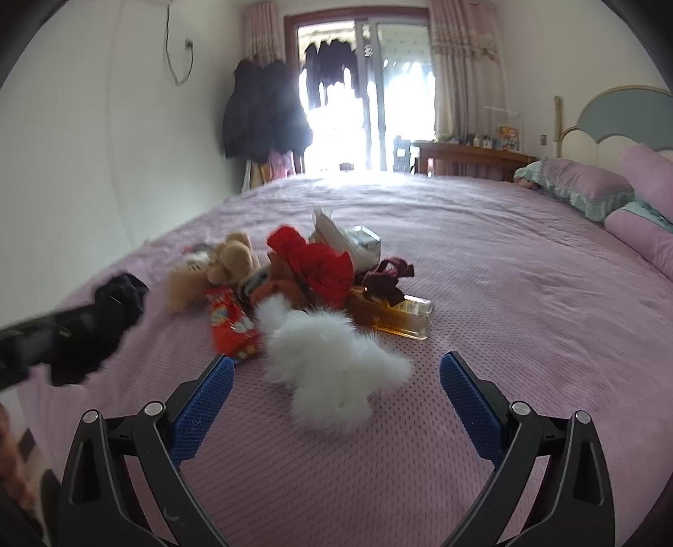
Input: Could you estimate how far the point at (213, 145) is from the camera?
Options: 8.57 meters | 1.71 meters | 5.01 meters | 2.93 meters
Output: 1.71 meters
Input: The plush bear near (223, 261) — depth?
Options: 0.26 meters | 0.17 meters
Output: 0.26 meters
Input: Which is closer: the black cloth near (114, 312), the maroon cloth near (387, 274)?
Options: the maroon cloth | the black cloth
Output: the black cloth
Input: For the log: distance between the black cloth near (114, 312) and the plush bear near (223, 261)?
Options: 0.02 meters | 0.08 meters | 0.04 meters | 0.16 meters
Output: 0.16 meters
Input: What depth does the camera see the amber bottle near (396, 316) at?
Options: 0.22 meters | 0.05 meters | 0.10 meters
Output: 0.22 meters
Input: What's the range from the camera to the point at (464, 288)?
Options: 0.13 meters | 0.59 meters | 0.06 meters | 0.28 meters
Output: 0.28 meters
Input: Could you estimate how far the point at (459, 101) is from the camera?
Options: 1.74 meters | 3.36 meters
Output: 1.74 meters
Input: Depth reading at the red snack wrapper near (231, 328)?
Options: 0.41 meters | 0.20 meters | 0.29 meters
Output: 0.20 meters
